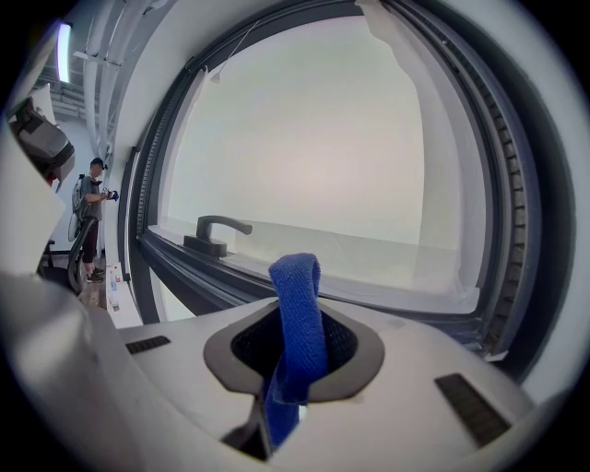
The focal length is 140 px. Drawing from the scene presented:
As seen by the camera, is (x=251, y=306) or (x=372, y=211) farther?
(x=372, y=211)

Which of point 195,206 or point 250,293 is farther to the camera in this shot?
point 195,206

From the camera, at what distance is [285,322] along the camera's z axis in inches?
2.96

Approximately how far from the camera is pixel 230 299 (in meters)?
0.132

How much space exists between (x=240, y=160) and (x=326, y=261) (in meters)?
0.221

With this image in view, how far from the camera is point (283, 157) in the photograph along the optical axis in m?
0.186

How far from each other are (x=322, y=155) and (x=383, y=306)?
0.593 ft

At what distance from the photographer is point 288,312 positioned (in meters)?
0.077

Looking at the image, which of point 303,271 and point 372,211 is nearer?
point 303,271

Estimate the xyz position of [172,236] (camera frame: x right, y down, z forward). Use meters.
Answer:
(-0.332, 0.011, 0.299)

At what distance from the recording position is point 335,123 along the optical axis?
15.4cm

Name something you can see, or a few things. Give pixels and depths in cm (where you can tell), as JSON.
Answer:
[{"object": "handle", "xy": [206, 225], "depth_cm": 21.7}, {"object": "cloth", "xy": [297, 319], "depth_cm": 7.4}, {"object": "distant person", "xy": [92, 217]}]

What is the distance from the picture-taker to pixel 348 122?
0.482ft

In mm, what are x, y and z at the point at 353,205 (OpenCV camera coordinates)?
(65, -31, 151)

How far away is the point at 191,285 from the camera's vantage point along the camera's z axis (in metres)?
0.152

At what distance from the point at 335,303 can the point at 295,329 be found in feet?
0.113

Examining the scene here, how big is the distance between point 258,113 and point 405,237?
30.4cm

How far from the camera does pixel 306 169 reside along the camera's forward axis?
17.2 cm
